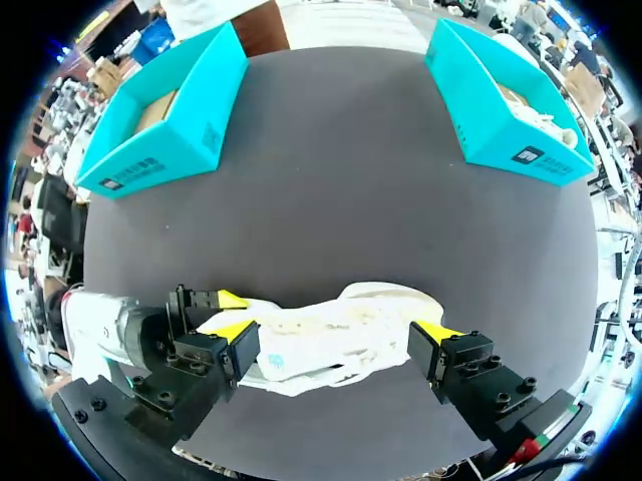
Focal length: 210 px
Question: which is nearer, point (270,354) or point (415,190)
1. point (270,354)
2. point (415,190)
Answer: 1

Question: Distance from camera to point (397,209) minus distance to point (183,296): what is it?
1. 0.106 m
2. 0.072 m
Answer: 2

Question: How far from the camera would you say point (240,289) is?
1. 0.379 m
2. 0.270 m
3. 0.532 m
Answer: 2

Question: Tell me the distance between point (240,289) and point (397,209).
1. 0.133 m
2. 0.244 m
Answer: 2

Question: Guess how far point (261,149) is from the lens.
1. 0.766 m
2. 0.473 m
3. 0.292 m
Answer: 3

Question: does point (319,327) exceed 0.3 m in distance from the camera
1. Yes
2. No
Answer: 2

